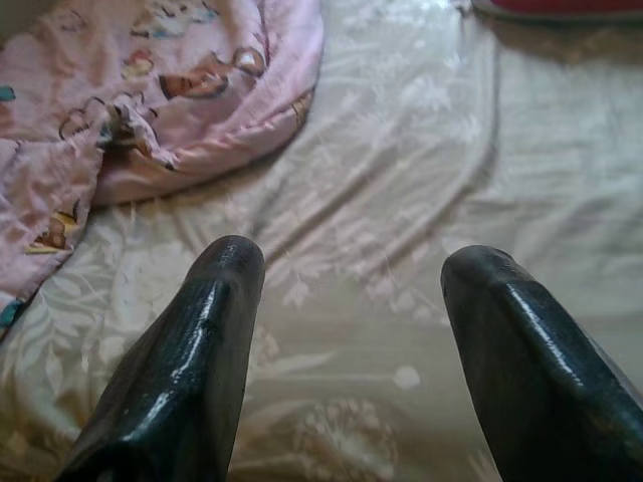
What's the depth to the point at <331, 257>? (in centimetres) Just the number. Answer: 43.8
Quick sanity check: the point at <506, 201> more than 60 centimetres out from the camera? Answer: no
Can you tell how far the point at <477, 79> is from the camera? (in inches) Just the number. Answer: 24.0
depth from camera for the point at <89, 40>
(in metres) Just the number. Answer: 0.787
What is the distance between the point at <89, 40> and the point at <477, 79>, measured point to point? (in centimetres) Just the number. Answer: 72.9
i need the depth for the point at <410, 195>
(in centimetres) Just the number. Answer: 48.0
